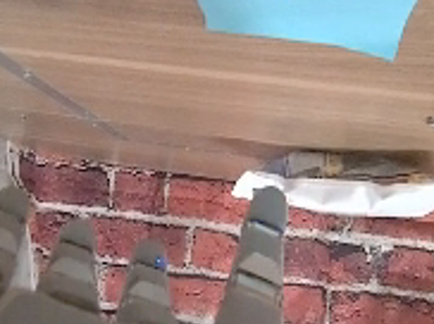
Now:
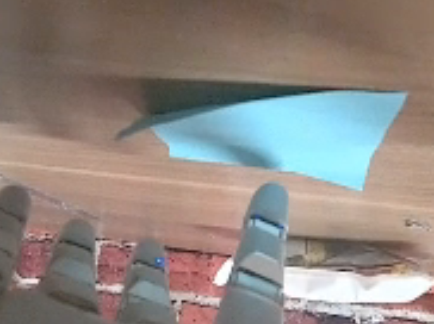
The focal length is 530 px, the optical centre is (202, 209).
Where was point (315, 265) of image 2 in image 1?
[333, 176]
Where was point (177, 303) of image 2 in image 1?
[191, 233]
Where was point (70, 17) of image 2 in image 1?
out of view
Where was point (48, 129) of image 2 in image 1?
out of view
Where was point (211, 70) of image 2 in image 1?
out of view
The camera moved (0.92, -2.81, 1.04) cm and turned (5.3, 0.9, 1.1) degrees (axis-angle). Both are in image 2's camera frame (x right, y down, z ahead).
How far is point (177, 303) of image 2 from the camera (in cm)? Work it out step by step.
In image 1: (191, 233)
Lens distortion: small, but non-square pixels can throw off triangulation
Estimated depth ≈ 81.8 cm
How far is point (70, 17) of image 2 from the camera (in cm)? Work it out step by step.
In image 1: out of view, so can't triangulate
Estimated depth ≈ 11.2 cm
